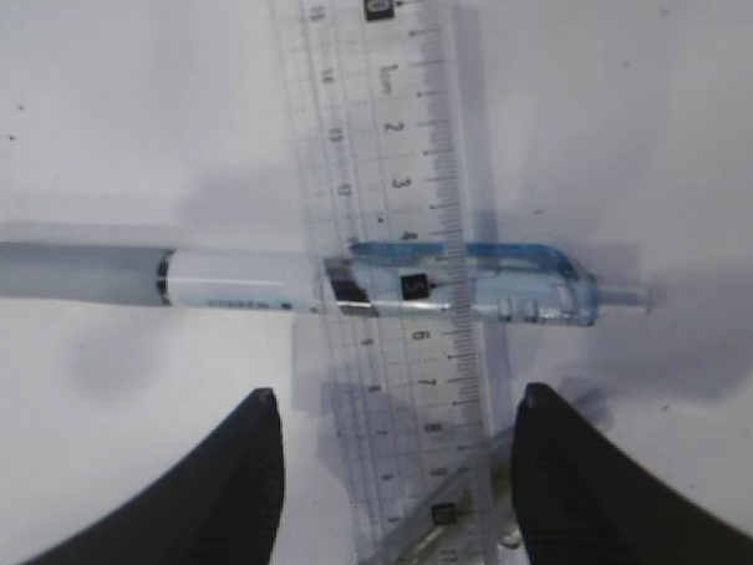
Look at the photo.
[request] Sliding the pale blue pen at column 527, row 283 straight sideways in the image until it meets the ruler at column 369, row 65, which direction would it travel: right or left?
[reply] left
[request] True or false: from the camera, it is false that the ruler at column 369, row 65 is left of the pale blue pen at column 527, row 283?
[reply] false
[request] With pixel rows counted downward from the top edge, which has the larger row number, the pale blue pen at column 527, row 283 or the ruler at column 369, row 65?
[reply] the pale blue pen
